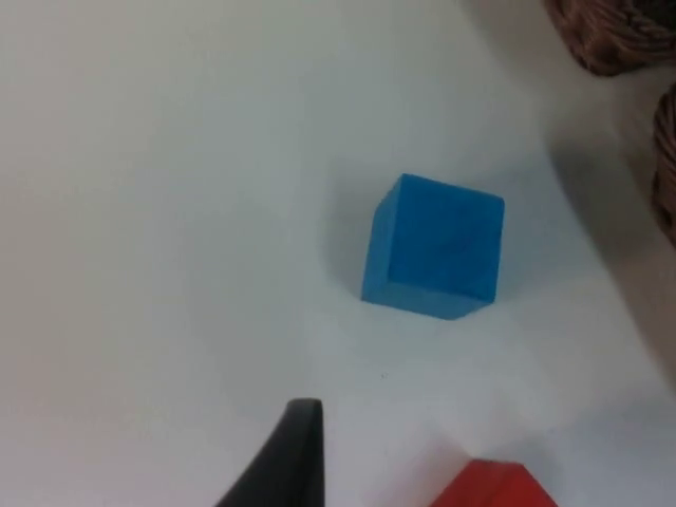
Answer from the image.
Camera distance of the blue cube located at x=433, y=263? 27.8 cm
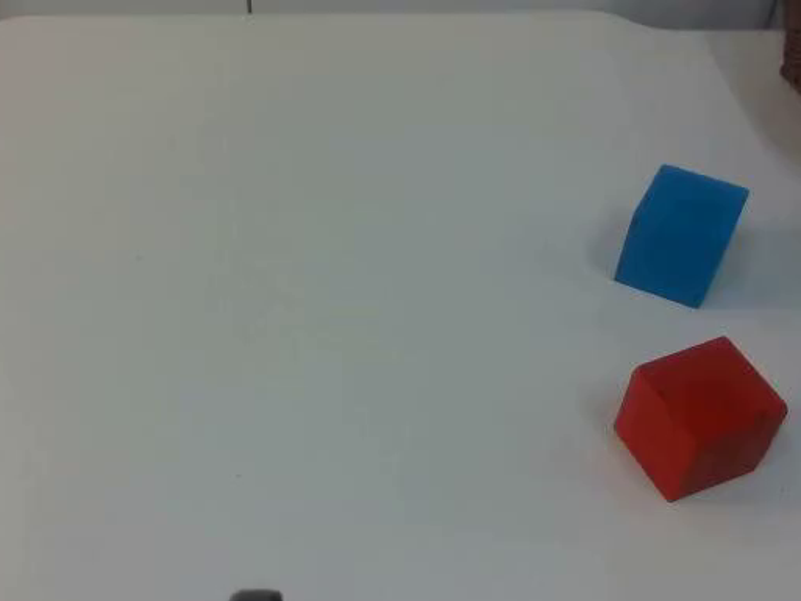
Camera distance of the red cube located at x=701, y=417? 42.7 cm
